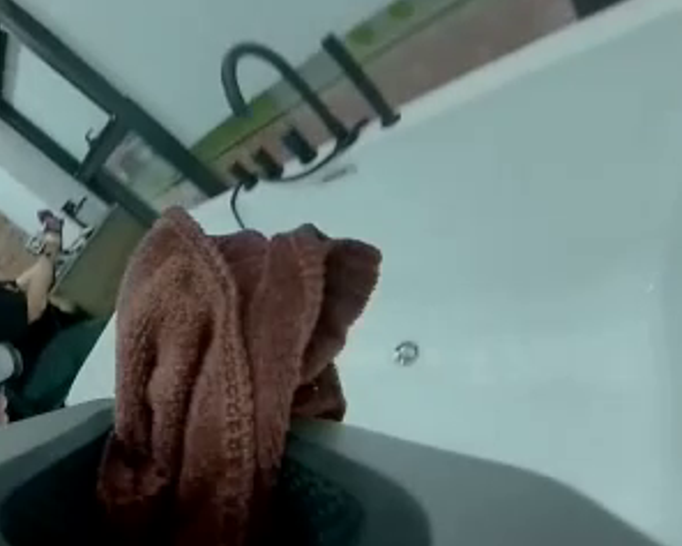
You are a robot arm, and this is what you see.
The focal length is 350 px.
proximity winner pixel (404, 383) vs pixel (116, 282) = pixel (404, 383)
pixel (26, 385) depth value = 0.900 meters
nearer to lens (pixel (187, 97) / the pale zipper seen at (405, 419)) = not in frame
